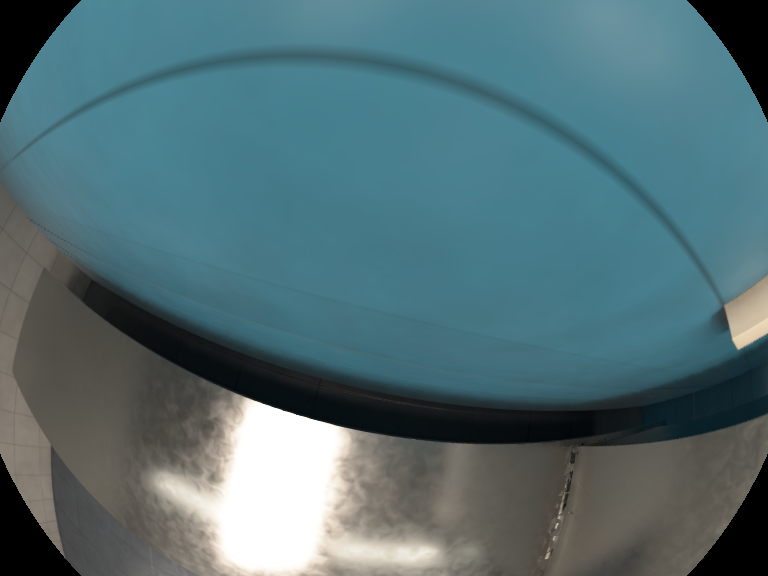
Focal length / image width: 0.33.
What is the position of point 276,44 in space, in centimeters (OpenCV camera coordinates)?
(-5.6, -12.7, 7.8)

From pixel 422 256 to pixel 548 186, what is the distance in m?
0.125

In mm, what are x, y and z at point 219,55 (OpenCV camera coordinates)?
(-96, -135, 78)

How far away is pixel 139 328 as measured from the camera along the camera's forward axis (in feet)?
4.855

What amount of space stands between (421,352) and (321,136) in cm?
45.7

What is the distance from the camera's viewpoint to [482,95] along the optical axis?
0.305ft

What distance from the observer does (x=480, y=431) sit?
1.657 meters

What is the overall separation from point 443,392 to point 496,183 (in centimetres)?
112.9

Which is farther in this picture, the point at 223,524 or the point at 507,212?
the point at 223,524

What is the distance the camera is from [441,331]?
0.382 m

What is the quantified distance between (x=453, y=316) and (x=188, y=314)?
1054 mm

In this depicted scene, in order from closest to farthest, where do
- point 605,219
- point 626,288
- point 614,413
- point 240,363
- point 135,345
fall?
point 605,219, point 626,288, point 135,345, point 240,363, point 614,413

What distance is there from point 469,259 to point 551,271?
8.2 centimetres

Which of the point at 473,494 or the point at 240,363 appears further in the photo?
the point at 240,363

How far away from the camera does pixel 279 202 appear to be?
193 mm

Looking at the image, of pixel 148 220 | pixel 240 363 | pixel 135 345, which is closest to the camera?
pixel 148 220

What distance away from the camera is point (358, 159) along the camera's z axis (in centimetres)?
14.6

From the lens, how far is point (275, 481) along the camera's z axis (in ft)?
2.115

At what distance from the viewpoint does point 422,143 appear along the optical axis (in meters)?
0.128

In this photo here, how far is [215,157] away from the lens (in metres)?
0.152

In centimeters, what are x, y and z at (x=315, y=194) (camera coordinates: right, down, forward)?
(-5.3, -7.2, 17.9)

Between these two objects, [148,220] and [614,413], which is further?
[614,413]

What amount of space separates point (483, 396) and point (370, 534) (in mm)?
797
